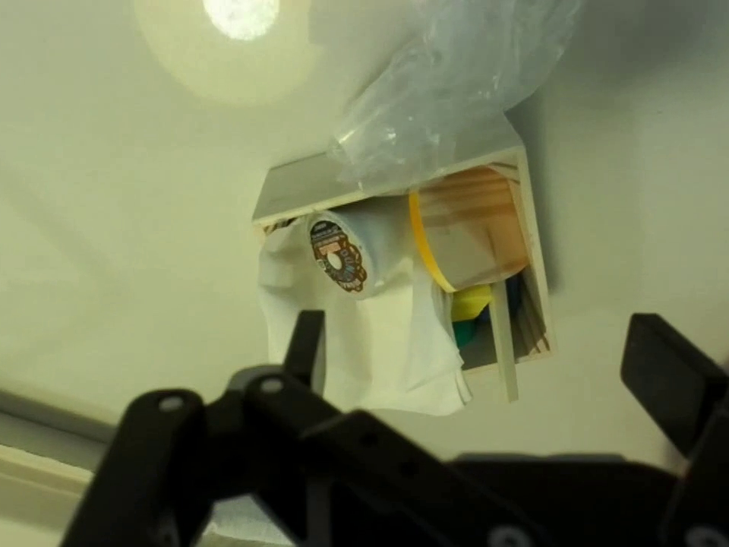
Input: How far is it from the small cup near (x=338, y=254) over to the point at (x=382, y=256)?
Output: 2.2 centimetres
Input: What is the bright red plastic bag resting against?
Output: The bag is clear, not red; it rests against the box.
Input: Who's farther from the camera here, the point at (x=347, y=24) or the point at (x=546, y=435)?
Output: The point at (x=546, y=435)
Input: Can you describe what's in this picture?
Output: Black gripper fingers are near an open box on a pale surface, holding a white pod, white napkins or paper and other small items, with a plastic bag lying against it.
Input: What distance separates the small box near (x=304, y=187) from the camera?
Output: 28.3 centimetres
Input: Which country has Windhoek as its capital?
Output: Namibia
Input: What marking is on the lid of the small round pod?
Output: A brown, scalloped, donut-like ring with lettering
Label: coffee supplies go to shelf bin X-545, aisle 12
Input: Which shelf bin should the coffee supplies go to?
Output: X-545
